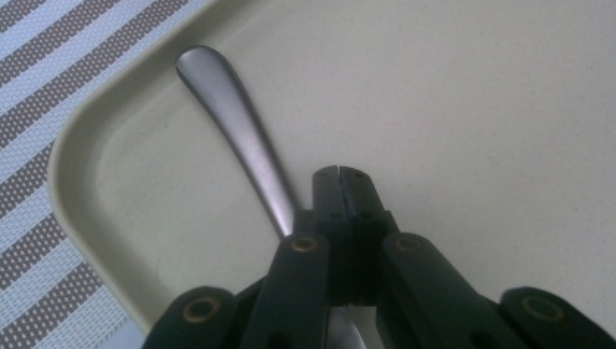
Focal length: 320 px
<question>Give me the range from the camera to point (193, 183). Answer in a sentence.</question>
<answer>From the viewpoint of this photo, point (193, 183) is 11.7 centimeters away.</answer>
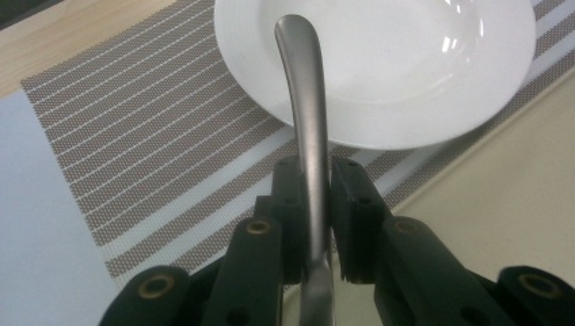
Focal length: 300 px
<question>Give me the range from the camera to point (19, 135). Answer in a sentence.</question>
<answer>From the viewpoint of this photo, point (19, 135) is 20.8 centimeters away.</answer>
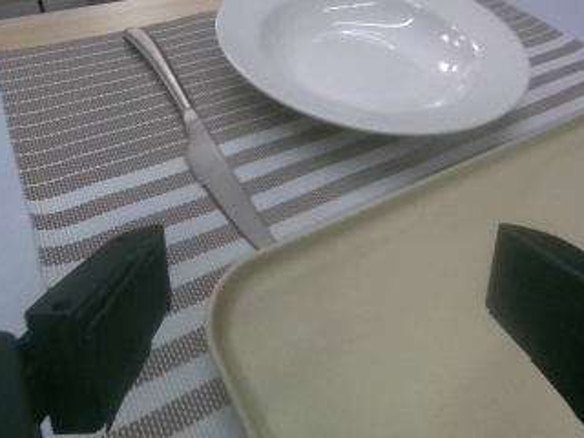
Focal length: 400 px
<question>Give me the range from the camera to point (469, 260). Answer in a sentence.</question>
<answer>From the viewpoint of this photo, point (469, 260) is 20.2 centimeters away.</answer>
